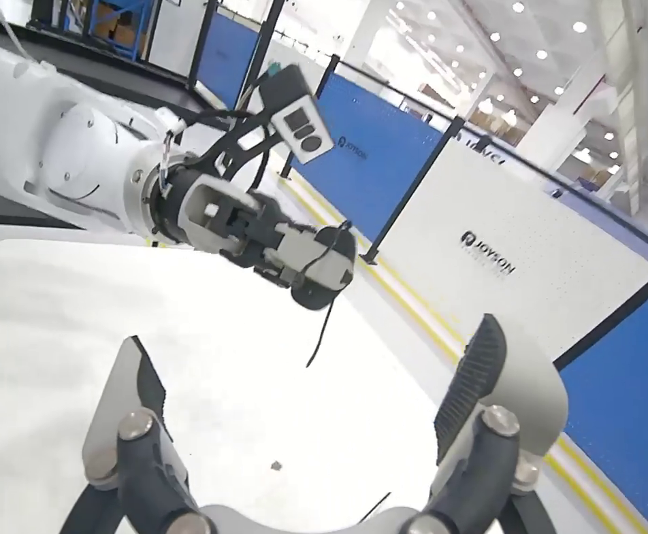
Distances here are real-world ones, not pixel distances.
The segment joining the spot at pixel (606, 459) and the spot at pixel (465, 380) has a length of 1.90 metres.
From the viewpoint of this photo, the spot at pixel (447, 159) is 1.71 metres away.
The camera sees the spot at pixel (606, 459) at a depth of 1.34 metres.
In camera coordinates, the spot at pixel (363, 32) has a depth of 4.55 metres.
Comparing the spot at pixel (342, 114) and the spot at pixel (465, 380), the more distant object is the spot at pixel (342, 114).
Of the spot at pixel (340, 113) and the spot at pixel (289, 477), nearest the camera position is the spot at pixel (289, 477).
